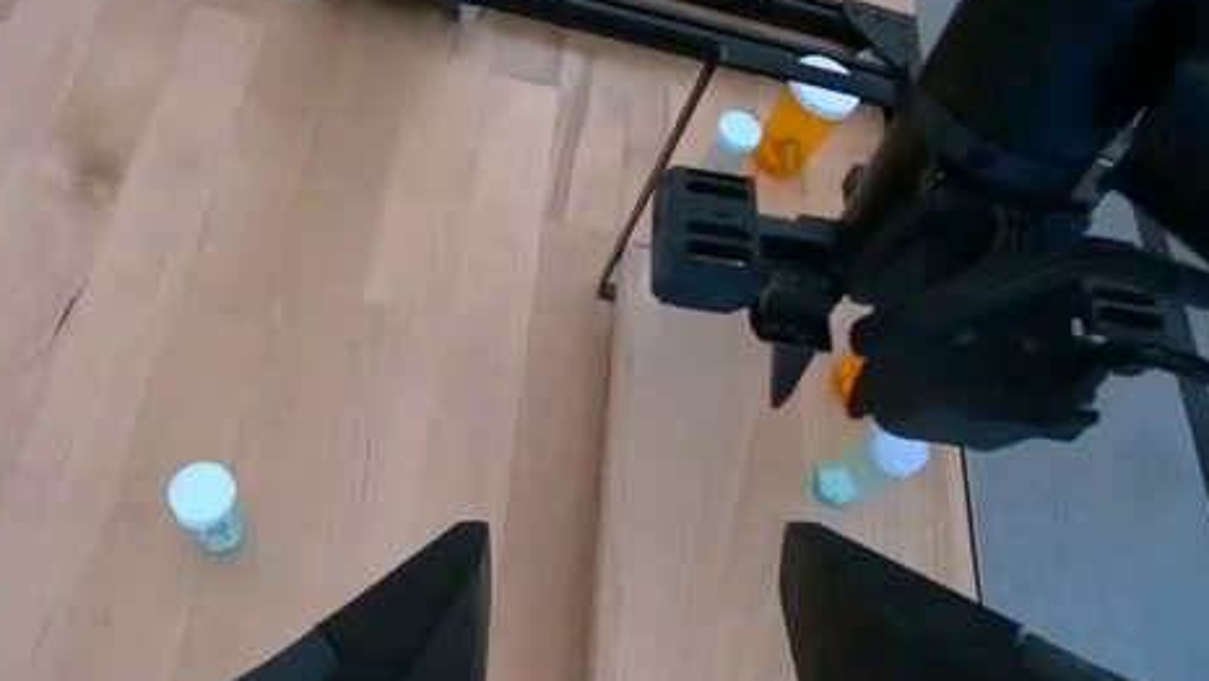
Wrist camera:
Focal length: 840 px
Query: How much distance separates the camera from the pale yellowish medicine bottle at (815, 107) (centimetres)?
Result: 51.7 centimetres
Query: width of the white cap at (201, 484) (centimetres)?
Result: 2.6 centimetres
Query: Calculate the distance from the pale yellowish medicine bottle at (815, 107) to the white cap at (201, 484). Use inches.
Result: 16.4 inches
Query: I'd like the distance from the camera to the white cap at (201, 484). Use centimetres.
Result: 35.0 centimetres
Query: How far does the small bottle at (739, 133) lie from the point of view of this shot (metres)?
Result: 0.497 metres
